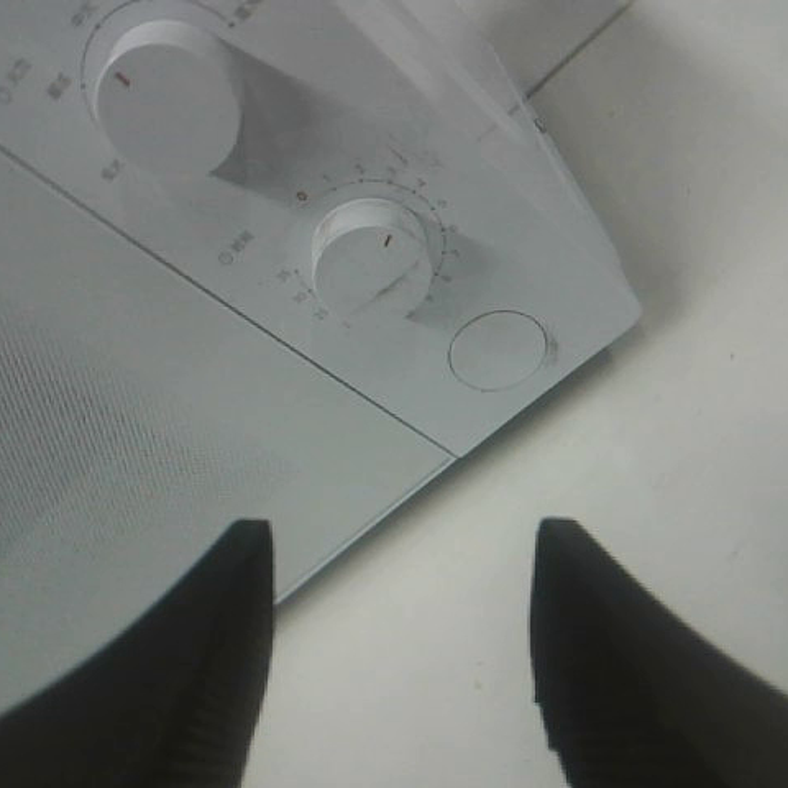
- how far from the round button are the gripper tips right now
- Approximately 175 mm
